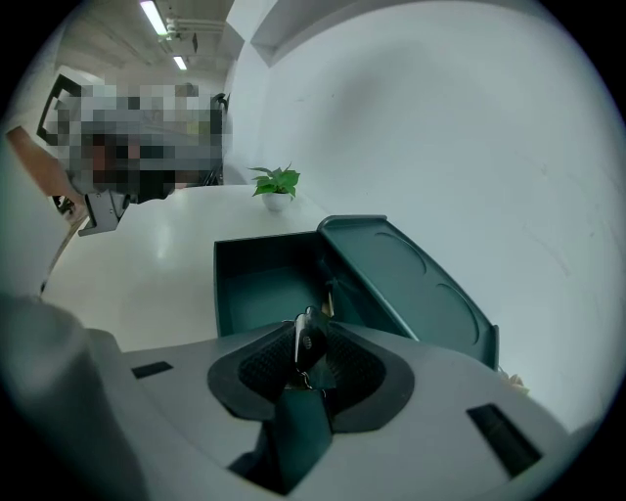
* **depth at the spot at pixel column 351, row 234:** 18.2 centimeters
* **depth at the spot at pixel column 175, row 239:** 19.6 centimeters
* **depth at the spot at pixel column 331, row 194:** 36.3 centimeters
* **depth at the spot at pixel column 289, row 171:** 29.0 centimeters
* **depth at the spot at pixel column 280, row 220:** 30.3 centimeters
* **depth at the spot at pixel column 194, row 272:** 16.8 centimeters
